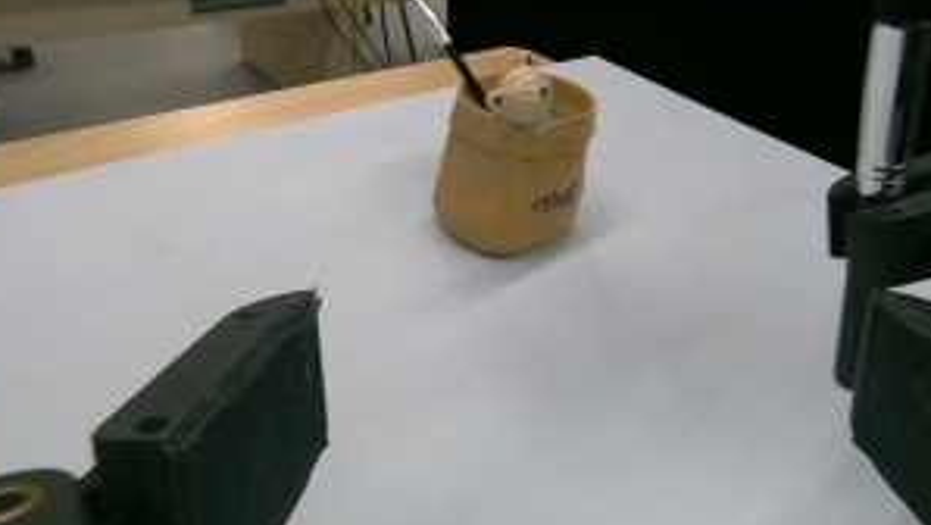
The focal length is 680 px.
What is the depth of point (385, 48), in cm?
176.6
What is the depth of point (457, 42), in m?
1.595
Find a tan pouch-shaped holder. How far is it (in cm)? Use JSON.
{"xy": [513, 170], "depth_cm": 34.0}
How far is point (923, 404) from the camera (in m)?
0.082
